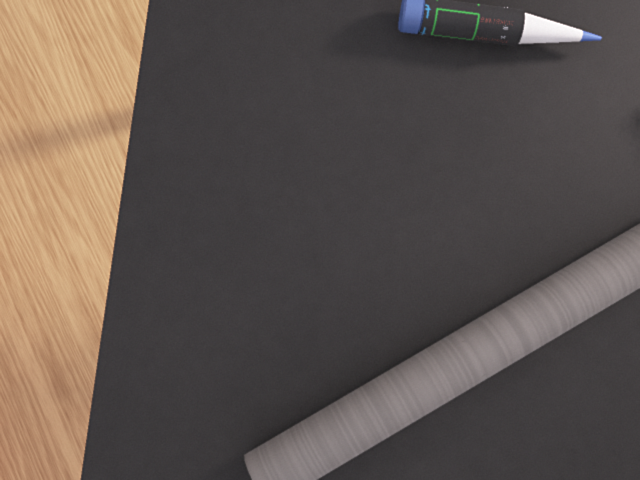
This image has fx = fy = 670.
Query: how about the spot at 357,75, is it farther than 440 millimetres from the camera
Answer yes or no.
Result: no
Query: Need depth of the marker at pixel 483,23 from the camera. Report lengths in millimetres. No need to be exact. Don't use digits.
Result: three hundred nine millimetres
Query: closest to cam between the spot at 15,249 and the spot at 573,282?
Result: the spot at 573,282
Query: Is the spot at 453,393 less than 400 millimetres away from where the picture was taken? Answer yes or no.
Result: yes
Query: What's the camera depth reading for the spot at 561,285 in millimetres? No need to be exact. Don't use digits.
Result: two hundred ninety-three millimetres
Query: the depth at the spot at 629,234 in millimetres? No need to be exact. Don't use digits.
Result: three hundred one millimetres
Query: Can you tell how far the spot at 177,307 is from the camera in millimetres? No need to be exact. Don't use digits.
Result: three hundred nine millimetres
